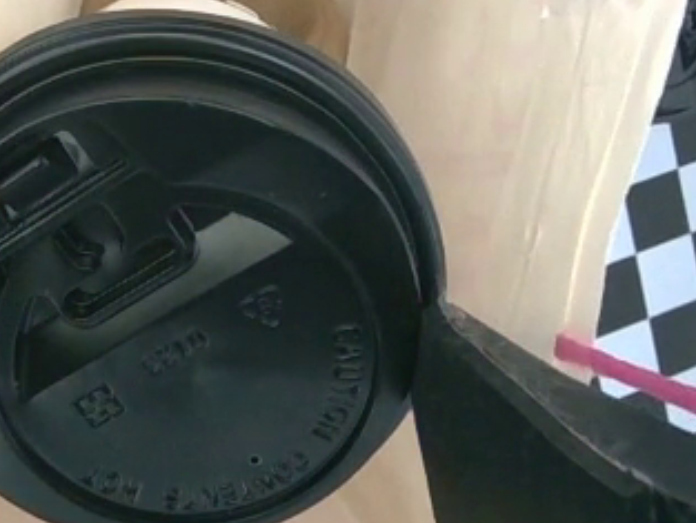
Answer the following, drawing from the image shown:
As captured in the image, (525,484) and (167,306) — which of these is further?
(167,306)

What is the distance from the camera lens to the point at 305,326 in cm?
14.6

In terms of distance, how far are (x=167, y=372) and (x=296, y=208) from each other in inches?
1.27

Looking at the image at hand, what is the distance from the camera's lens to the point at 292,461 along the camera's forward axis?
154mm

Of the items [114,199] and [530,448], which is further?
[114,199]

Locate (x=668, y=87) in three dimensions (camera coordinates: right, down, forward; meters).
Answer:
(0.124, -0.070, 0.404)

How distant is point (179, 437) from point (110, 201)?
40 mm

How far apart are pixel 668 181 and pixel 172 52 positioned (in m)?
0.440

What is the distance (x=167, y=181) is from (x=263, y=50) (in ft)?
0.078

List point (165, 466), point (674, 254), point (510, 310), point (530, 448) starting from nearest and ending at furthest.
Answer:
point (530, 448), point (165, 466), point (510, 310), point (674, 254)

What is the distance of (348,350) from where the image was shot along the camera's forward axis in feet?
0.486

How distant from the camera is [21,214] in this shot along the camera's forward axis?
13.1 cm

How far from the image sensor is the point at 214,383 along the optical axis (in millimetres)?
147

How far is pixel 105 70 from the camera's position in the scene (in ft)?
0.437

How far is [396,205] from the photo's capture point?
0.147 meters

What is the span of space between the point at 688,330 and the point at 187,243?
46.1 cm

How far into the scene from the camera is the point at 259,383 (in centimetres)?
14.8

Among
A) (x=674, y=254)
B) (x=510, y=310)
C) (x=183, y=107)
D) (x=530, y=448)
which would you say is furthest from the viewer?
(x=674, y=254)

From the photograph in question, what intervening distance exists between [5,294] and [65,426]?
24 millimetres

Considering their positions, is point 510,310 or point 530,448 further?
point 510,310

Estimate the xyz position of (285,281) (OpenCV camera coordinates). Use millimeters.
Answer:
(-10, 3, 143)

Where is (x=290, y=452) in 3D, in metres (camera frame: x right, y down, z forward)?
(-0.010, 0.030, 0.154)

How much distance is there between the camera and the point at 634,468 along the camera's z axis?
0.088 meters
